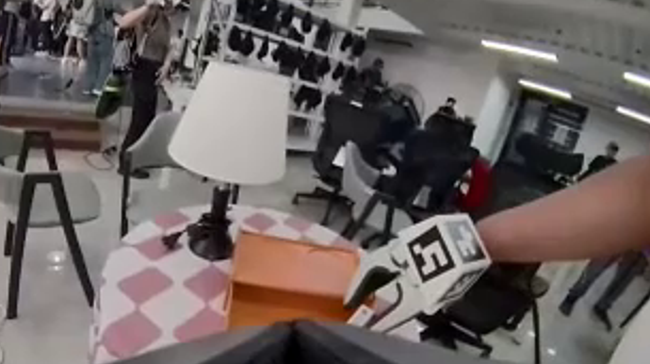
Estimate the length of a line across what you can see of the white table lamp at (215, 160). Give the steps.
Actual size ≈ 19.3 cm
Edges: (172, 158), (285, 165)
Apparent size = √((285 − 172)² + (165 − 158)²) = 113 px
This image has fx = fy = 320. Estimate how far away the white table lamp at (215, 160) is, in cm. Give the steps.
Distance from the camera = focal length × actual size ÷ apparent size = 320 × 19.3 ÷ 113 = 54.7 cm
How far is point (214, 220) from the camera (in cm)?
62.6
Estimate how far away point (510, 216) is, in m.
0.34
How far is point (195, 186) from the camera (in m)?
2.62
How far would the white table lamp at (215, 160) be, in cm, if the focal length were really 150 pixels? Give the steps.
Distance from the camera = focal length × actual size ÷ apparent size = 150 × 19.3 ÷ 113 = 25.6 cm
